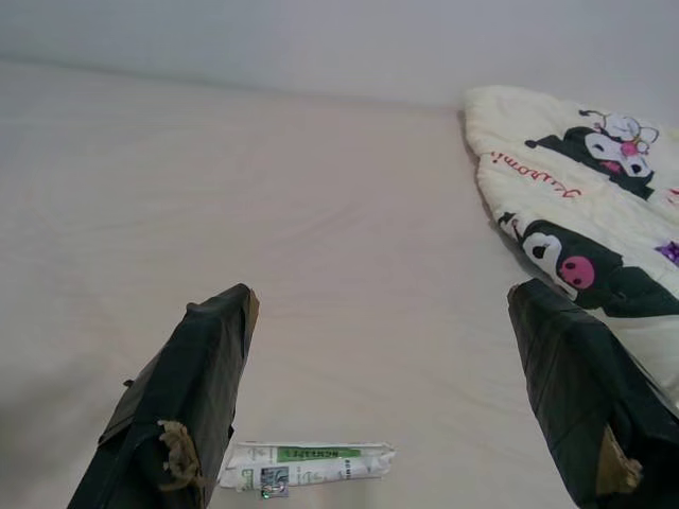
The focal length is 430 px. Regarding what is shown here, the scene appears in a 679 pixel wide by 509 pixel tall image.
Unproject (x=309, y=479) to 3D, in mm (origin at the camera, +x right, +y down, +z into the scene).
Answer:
(-24, 194, 366)

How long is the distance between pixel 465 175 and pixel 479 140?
0.08 m

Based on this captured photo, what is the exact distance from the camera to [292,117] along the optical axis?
0.85 metres

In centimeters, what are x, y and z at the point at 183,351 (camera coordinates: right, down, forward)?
(-2.6, 1.7, 7.3)

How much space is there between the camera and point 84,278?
1.671ft

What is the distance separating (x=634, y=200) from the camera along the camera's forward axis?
0.66 metres

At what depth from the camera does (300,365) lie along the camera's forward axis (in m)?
0.45

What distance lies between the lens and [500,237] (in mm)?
631

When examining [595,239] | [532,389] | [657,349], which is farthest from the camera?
[595,239]

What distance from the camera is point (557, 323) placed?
0.08 metres

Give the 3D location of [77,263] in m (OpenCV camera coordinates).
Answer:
(-0.316, 0.016, 0.525)

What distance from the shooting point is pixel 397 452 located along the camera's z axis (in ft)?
1.29

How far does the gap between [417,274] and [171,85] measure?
67.5cm

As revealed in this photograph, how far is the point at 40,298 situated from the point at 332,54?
66.4 cm

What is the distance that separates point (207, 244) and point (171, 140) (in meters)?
0.29

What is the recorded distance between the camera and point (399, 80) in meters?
0.89

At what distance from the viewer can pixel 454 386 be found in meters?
0.45

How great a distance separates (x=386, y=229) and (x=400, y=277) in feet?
0.30

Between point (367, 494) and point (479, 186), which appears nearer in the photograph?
point (367, 494)

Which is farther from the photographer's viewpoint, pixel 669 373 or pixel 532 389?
pixel 669 373

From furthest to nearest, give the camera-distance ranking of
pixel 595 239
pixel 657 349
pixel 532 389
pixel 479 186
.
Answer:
pixel 479 186 > pixel 595 239 > pixel 657 349 > pixel 532 389

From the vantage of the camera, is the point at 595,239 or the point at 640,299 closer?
the point at 640,299
